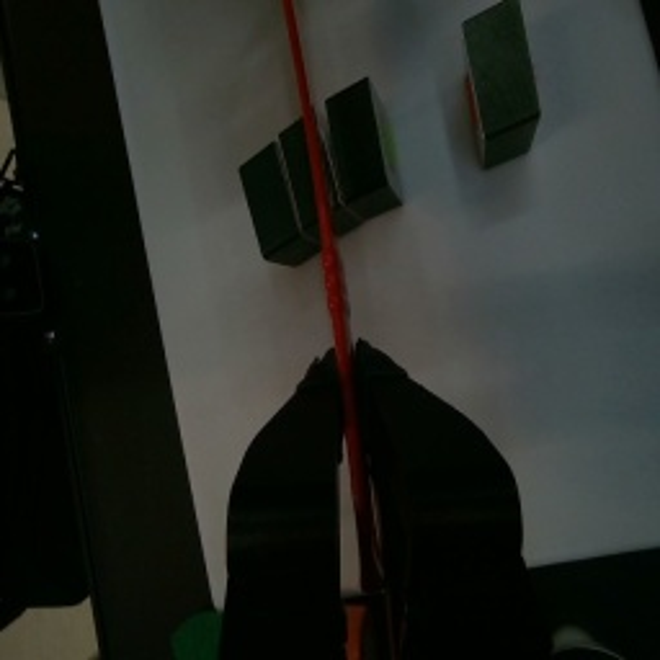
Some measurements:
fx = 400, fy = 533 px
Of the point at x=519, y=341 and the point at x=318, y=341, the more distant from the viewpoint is the point at x=318, y=341.
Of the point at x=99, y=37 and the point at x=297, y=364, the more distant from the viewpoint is the point at x=99, y=37.
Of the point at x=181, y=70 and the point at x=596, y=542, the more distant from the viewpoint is the point at x=181, y=70.
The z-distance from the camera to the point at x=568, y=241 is eighteen centimetres.
